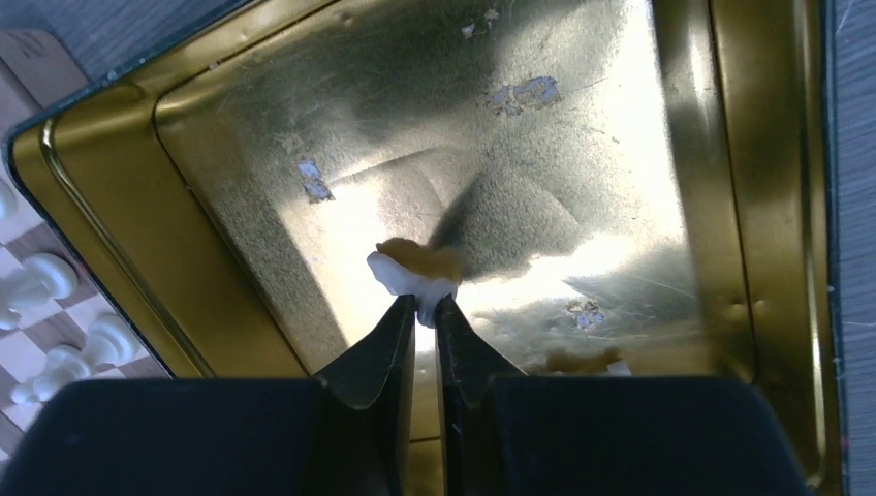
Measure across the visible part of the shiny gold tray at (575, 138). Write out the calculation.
Real size ~ 17.7 cm
Opposite edges: (73, 246), (824, 246)
Size in the image = 824 - 73 = 751 px
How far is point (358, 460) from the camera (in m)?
0.055
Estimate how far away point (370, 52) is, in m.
0.129
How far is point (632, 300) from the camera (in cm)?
15.0
